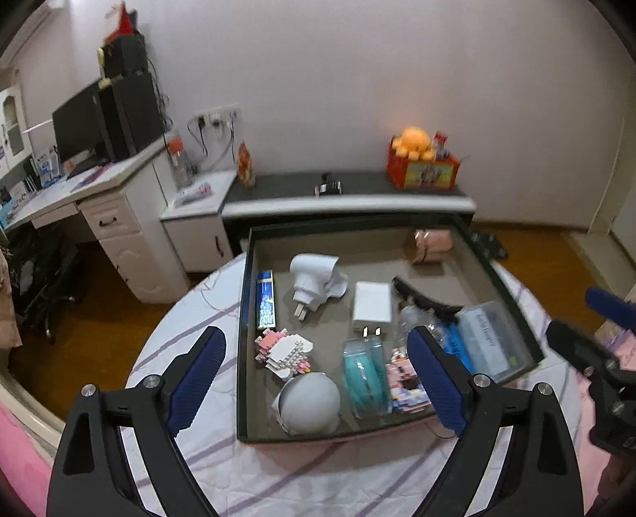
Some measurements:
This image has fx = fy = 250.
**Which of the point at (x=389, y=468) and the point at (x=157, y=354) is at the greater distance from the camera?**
The point at (x=157, y=354)

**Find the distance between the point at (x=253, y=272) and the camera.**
10.9 inches

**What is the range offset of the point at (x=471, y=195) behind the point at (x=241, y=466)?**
48.5 inches

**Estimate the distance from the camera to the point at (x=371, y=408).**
6.8 inches

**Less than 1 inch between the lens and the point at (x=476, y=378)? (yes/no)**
No

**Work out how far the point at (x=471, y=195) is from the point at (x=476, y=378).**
66.3 inches

